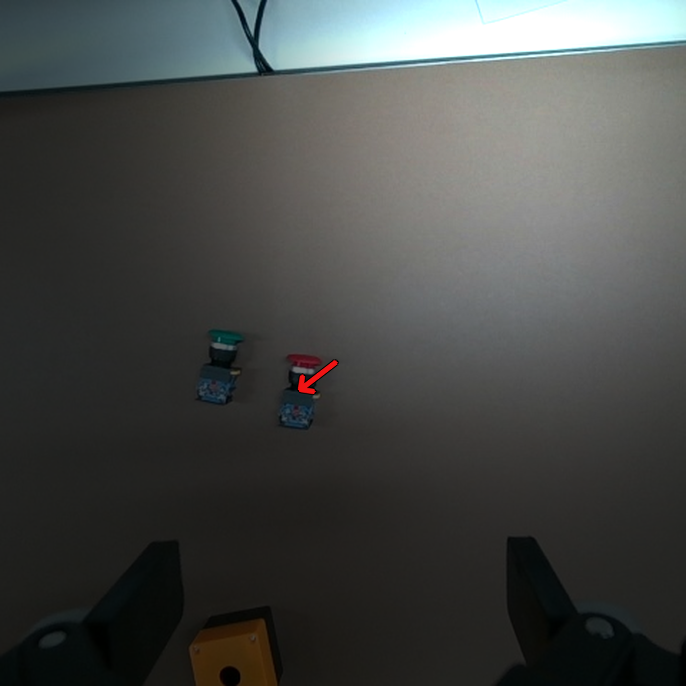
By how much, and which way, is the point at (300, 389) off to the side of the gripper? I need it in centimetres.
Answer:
7.1 centimetres left.
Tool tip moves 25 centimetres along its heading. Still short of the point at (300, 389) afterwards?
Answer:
Yep.
